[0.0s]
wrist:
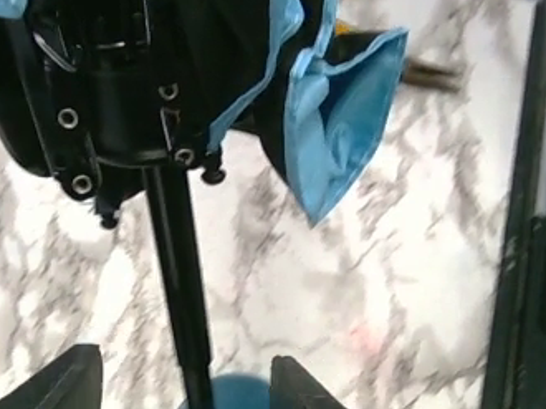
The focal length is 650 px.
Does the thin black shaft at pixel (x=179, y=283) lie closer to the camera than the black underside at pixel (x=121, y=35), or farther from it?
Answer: Farther
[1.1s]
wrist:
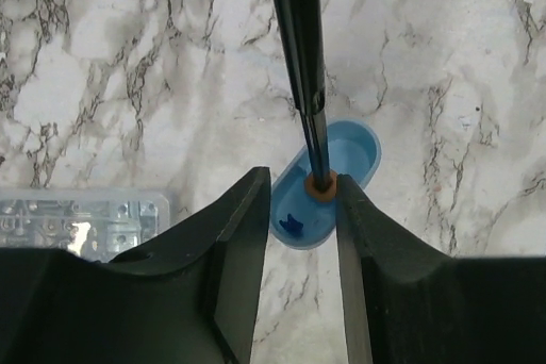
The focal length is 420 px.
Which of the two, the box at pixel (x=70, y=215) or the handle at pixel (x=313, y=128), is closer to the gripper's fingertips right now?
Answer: The handle
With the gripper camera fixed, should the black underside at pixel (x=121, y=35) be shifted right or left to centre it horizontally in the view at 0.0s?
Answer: Right
